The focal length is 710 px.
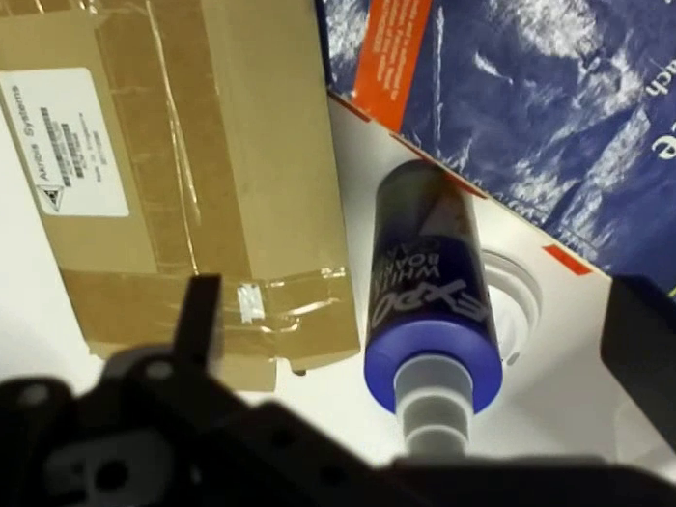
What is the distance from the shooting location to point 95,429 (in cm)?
10.9

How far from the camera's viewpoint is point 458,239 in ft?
1.018

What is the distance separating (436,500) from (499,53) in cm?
24.7

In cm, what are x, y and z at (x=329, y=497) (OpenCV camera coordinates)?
(-0.1, 2.8, 8.3)

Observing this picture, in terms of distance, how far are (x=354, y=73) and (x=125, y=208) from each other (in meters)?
0.127

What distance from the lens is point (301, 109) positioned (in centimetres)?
30.1

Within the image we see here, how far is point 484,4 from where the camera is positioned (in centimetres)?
29.0

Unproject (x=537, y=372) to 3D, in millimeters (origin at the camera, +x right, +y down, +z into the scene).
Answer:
(118, 70, 440)

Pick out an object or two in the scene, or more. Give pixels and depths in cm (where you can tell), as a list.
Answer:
- white ring-shaped roll [512,305]
- blue bottle [429,287]: 27.4 cm

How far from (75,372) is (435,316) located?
0.977 ft

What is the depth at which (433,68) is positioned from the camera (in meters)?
0.305

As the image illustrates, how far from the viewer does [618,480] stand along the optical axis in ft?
0.321

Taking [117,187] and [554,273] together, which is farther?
[554,273]

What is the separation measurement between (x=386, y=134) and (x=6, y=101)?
0.598ft

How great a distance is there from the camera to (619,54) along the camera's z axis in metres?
0.299

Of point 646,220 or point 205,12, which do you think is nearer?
point 205,12

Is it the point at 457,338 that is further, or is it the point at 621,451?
the point at 621,451

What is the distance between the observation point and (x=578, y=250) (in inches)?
13.70
